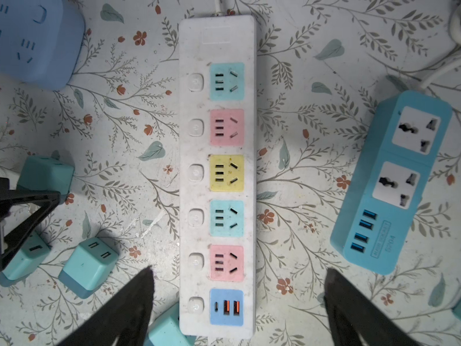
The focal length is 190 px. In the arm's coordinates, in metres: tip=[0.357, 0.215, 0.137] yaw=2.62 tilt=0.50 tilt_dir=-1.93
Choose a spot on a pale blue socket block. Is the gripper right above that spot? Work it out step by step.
Pale blue socket block: pixel (24, 42)
Spot straight below the gripper: (246, 225)
Gap right in the picture ≈ -0.237 m
Gap up in the picture ≈ 0.181 m
Picture right, in the arm's axes = (cos(yaw), sin(yaw)) = (cos(2.62), sin(2.62)) = (-0.867, 0.498)
Picture up, in the arm's axes = (-sin(yaw), cos(yaw)) = (-0.498, -0.867)
Move = gap right × picture right + gap up × picture up = -0.237 × (-0.867, 0.498) + 0.181 × (-0.498, -0.867) = (0.115, -0.275) m
Target = tip + move = (0.357, 0.215) + (0.115, -0.275) = (0.472, -0.060) m
Length of the move = √(0.115² + (-0.275)²) = 0.298 m
Lined up (within 0.02 m)? 0.298 ≥ 0.02, so no
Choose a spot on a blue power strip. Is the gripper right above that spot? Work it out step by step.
Blue power strip: pixel (392, 185)
Spot straight below the gripper: (246, 225)
Gap right in the picture ≈ 0.139 m
Gap up in the picture ≈ 0.036 m
Picture right, in the arm's axes = (cos(yaw), sin(yaw)) = (cos(2.62), sin(2.62)) = (-0.867, 0.498)
Picture up, in the arm's axes = (-sin(yaw), cos(yaw)) = (-0.498, -0.867)
Move = gap right × picture right + gap up × picture up = 0.139 × (-0.867, 0.498) + 0.036 × (-0.498, -0.867) = (-0.138, 0.038) m
Target = tip + move = (0.357, 0.215) + (-0.138, 0.038) = (0.219, 0.253) m
Length of the move = √((-0.138)² + 0.038²) = 0.143 m
Lined up (within 0.02 m)? 0.143 ≥ 0.02, so no
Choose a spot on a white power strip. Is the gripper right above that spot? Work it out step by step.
White power strip: pixel (218, 45)
Spot straight below the gripper: (246, 225)
Gap right in the picture ≈ -0.026 m
Gap up in the picture ≈ 0.166 m
Picture right, in the arm's axes = (cos(yaw), sin(yaw)) = (cos(2.62), sin(2.62)) = (-0.867, 0.498)
Picture up, in the arm's axes = (-sin(yaw), cos(yaw)) = (-0.498, -0.867)
Move = gap right × picture right + gap up × picture up = -0.026 × (-0.867, 0.498) + 0.166 × (-0.498, -0.867) = (-0.060, -0.157) m
Target = tip + move = (0.357, 0.215) + (-0.060, -0.157) = (0.297, 0.058) m
Length of the move = √((-0.060)² + (-0.157)²) = 0.168 m
Lined up (within 0.02 m)? 0.168 ≥ 0.02, so no
